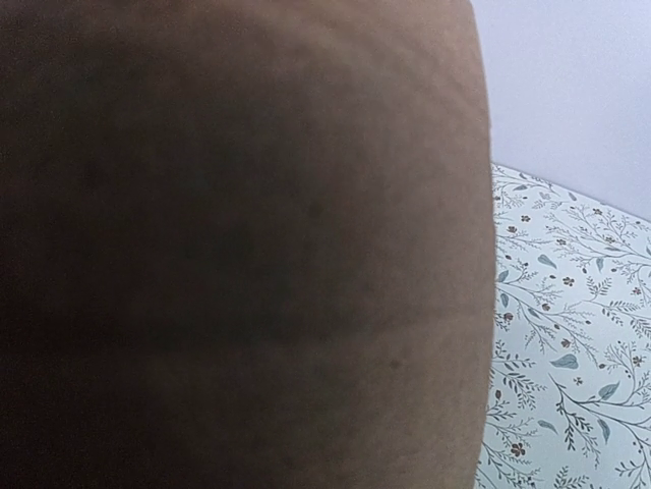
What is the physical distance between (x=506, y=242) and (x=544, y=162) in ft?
0.742

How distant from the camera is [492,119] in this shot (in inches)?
23.33

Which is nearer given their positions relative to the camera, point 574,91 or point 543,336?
point 543,336

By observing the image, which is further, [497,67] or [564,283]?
[497,67]

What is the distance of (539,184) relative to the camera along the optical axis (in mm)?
550

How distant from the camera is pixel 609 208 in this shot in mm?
460

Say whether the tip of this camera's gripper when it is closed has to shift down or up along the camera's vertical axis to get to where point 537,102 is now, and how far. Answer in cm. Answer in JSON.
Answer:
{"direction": "up", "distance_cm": 29.7}

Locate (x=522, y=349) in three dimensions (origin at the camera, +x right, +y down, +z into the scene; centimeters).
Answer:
(21.4, 11.8, 32.6)

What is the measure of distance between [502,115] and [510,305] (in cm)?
38.6

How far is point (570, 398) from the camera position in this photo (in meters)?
0.265

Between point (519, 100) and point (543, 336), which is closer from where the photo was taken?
point (543, 336)

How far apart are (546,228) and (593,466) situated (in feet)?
1.159

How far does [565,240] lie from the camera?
431 mm

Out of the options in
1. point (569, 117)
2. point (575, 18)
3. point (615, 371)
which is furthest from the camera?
point (569, 117)

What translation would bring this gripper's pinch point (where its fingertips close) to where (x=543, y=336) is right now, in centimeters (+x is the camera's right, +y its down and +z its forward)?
(24.3, 5.4, 23.6)

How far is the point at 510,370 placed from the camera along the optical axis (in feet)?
1.024

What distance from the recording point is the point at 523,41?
45.4 cm

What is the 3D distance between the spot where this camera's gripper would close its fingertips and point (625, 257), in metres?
0.521

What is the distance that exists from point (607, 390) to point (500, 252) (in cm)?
24.1

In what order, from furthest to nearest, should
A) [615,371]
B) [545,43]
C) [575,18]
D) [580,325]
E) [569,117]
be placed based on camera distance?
[569,117]
[545,43]
[575,18]
[580,325]
[615,371]

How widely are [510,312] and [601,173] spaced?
339mm

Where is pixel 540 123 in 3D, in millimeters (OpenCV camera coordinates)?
(382, -211, 514)

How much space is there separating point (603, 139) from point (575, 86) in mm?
99

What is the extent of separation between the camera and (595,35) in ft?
1.147

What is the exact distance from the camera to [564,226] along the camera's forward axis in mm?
455

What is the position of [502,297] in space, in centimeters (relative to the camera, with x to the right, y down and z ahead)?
(21.7, 6.9, 38.6)
